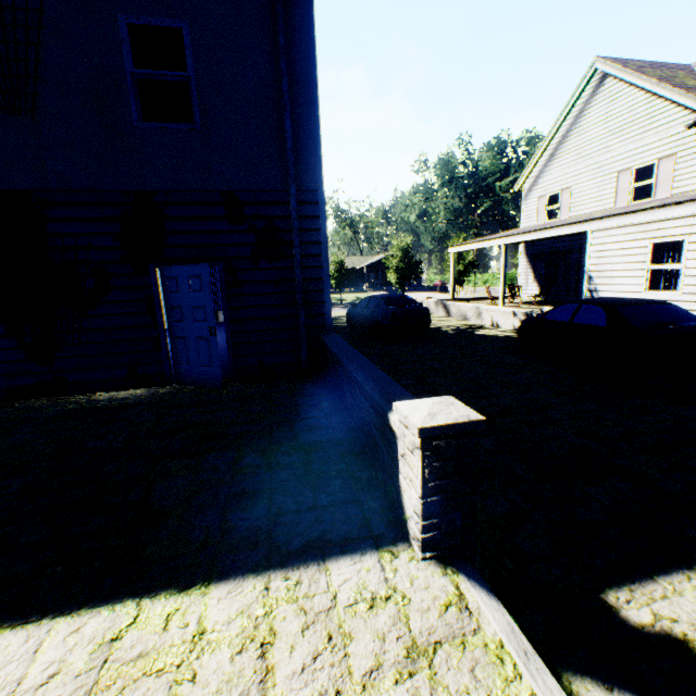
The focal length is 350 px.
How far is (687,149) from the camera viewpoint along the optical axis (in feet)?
43.6

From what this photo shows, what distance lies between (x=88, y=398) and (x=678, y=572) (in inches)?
312

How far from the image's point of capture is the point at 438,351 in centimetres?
1078

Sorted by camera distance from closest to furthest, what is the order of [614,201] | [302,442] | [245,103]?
[302,442], [245,103], [614,201]

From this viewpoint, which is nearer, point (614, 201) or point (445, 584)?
point (445, 584)

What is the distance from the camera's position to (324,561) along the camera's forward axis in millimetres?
2350

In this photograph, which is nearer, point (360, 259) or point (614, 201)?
point (614, 201)

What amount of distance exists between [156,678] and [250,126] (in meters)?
7.11

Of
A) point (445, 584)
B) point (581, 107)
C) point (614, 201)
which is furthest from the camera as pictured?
point (581, 107)

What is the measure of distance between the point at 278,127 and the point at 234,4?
1909 mm

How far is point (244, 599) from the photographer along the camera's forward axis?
82.5 inches

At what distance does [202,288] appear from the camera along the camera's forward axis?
5.96 m

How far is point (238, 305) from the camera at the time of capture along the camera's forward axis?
6.64 m

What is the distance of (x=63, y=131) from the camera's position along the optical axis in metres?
5.59

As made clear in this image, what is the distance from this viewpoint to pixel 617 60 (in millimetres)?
16094

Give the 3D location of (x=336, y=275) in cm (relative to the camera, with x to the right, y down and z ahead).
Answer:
(-142, -900, 4331)

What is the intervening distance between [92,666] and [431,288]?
65.7m

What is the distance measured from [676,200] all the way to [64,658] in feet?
47.8

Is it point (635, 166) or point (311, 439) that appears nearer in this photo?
point (311, 439)

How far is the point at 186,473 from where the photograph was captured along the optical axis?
139 inches

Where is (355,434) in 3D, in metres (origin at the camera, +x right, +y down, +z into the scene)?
(0.09, 1.05, 4.23)

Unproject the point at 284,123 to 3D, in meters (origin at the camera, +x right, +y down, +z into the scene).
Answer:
(-1.14, -4.02, 6.23)

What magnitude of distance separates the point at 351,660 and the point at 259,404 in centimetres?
402
